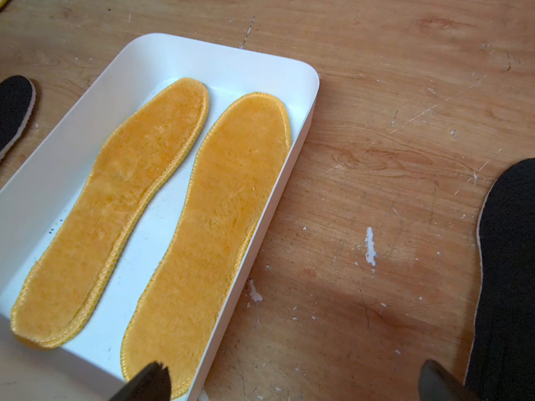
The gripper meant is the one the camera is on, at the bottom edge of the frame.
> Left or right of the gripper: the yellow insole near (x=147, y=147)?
left
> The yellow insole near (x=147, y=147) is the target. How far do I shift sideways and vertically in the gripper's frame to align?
127 millimetres to the left, 31 millimetres up
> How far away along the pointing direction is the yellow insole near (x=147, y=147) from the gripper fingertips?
178 millimetres
